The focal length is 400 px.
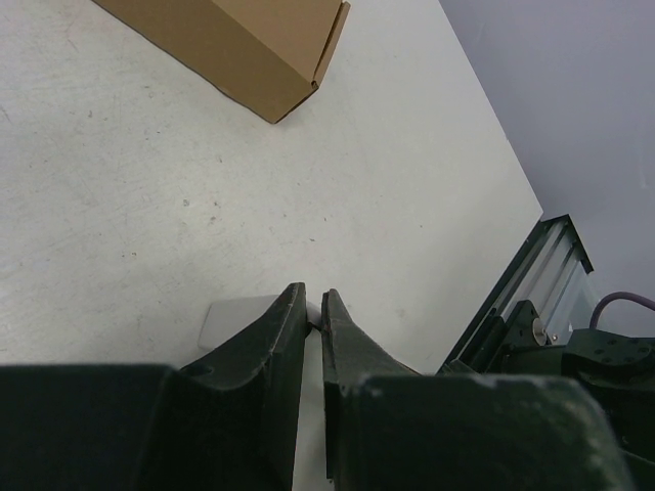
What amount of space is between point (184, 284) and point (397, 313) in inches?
6.55

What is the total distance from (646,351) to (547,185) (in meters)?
0.360

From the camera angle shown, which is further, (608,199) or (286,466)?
(608,199)

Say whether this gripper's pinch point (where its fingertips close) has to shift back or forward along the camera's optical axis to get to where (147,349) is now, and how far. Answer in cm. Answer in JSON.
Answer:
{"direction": "forward", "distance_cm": 4.7}

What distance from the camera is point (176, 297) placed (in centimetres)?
21.1

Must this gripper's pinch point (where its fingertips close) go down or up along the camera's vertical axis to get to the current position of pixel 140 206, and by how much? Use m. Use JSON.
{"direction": "up", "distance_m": 0.040}

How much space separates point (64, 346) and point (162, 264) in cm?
5.7

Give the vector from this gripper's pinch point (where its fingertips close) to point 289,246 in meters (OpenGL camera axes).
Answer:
(-0.019, 0.020, -0.115)

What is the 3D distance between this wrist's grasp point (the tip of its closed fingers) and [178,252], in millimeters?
102

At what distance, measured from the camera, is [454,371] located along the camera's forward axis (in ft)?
1.076

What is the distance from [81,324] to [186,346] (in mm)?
50

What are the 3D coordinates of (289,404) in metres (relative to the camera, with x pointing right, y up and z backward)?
(-0.010, -0.041, -0.107)

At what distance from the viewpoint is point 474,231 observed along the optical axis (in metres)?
0.412

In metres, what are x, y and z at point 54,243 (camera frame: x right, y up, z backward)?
(-0.124, 0.003, -0.183)

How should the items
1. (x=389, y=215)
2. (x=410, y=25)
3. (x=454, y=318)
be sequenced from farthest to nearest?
(x=410, y=25) > (x=454, y=318) > (x=389, y=215)

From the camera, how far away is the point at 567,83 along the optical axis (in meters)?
0.504

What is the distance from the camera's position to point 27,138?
18.6 centimetres

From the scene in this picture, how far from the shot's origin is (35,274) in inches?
6.91

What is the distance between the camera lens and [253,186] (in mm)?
259

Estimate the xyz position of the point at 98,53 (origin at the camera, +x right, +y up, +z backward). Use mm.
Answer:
(-123, 107, -217)

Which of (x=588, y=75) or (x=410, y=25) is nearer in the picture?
(x=410, y=25)

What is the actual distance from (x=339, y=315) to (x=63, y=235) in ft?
0.485

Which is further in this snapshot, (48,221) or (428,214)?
(428,214)

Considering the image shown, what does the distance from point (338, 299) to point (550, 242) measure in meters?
0.498

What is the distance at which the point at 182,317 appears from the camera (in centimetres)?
21.1

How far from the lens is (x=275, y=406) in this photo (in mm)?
83

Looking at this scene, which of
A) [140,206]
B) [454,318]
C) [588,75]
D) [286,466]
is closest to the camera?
[286,466]
